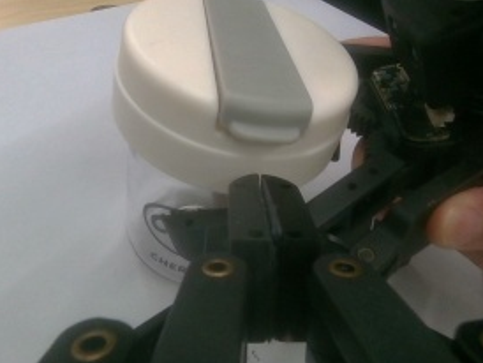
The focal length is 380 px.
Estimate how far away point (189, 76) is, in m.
0.11
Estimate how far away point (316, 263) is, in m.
0.07
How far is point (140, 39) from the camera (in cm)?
11.3
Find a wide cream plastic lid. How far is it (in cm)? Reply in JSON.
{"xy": [237, 88], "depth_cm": 10.3}
